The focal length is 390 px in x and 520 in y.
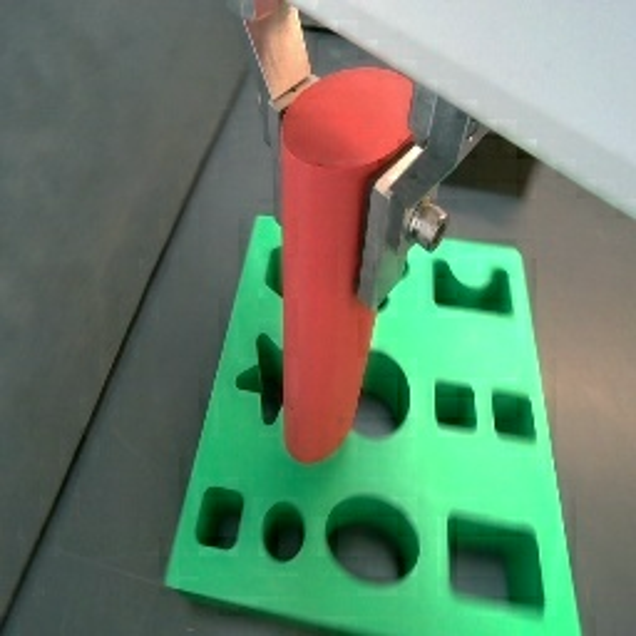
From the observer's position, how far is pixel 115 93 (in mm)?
385

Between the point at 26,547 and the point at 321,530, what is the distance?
20.8 cm

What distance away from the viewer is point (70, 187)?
1.099ft

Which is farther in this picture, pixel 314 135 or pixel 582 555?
pixel 582 555

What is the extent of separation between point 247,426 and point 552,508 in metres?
0.193

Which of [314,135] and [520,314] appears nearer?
[314,135]

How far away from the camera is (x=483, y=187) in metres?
0.426

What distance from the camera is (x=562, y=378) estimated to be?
0.325 meters

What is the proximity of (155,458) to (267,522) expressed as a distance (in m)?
0.114

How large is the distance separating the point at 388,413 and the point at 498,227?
0.207 m

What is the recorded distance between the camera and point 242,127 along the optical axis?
490mm

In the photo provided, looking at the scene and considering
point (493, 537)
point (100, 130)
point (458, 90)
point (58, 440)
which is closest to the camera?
point (458, 90)

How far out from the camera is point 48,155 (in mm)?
325

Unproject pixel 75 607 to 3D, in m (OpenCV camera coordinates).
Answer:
(-0.157, 0.144, 0.258)

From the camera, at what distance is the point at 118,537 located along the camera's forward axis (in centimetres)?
27.7

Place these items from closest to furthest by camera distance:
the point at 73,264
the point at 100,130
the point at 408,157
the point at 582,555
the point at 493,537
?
the point at 408,157 < the point at 493,537 < the point at 582,555 < the point at 73,264 < the point at 100,130

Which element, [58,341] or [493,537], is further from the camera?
[58,341]

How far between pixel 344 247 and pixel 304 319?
32mm

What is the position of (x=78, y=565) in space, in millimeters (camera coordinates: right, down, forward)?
(-163, 128, 270)

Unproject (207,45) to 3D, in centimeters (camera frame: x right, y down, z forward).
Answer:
(-13.6, -27.3, 51.1)

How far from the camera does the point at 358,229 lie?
135 millimetres

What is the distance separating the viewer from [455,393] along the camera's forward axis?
10.88 inches

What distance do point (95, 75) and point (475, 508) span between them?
42.7 centimetres
